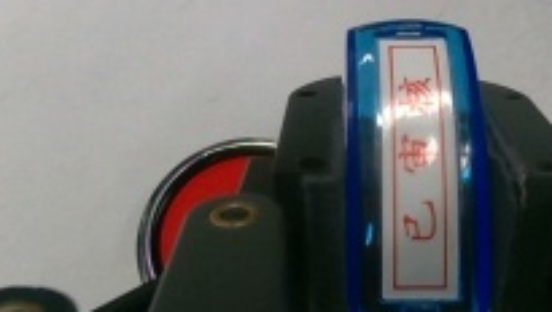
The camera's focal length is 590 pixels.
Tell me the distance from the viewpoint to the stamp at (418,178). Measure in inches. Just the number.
3.6
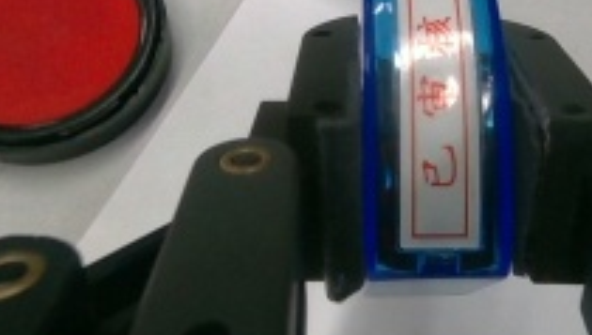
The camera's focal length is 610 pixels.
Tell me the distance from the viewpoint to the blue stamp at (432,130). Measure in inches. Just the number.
3.6
